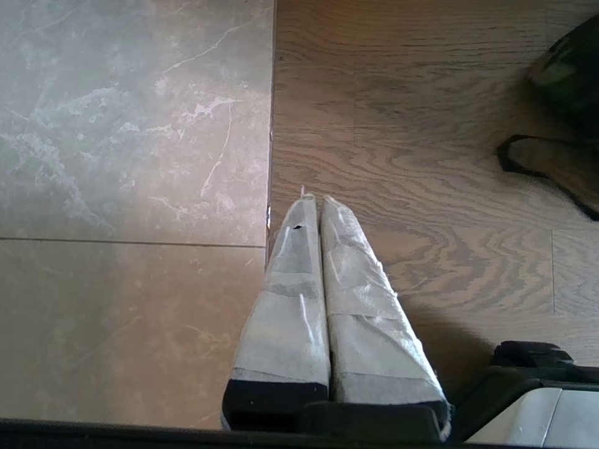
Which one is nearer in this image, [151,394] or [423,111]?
[151,394]

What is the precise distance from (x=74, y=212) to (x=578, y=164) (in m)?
0.789

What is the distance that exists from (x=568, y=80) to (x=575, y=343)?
396mm

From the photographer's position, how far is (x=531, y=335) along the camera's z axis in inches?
24.58

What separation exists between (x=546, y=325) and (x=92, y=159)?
29.25 inches

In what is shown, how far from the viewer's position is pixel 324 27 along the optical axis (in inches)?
26.15

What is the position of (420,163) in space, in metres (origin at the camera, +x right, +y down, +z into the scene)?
(0.188, -0.096, 0.646)

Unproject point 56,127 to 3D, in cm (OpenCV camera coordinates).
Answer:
(-38.6, -15.4, 62.1)

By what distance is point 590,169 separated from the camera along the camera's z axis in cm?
65.4

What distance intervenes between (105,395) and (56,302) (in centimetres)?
15.7

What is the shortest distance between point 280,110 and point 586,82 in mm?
449

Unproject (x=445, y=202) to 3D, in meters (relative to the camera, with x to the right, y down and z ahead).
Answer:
(0.225, -0.034, 0.641)

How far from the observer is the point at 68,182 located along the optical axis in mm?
611

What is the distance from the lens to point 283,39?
2.162 ft

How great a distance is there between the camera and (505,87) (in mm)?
663

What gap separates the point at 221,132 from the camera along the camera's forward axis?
63.6 centimetres

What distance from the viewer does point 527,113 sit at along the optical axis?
660 mm

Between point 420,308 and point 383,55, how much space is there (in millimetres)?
405

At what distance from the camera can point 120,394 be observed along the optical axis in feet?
1.887
